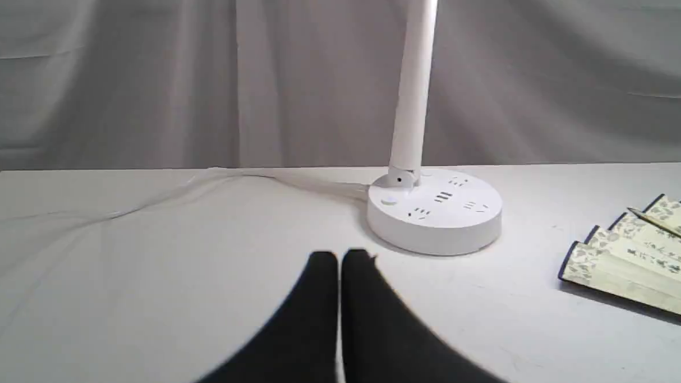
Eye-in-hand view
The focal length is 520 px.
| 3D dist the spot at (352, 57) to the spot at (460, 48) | 0.32 metres |
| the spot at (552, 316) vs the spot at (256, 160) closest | the spot at (552, 316) |
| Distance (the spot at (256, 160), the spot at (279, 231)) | 0.90 metres |
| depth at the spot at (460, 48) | 1.42 metres |
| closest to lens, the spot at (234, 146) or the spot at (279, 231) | the spot at (279, 231) |
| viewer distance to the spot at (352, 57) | 1.34 metres |
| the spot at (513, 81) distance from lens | 1.47 metres |
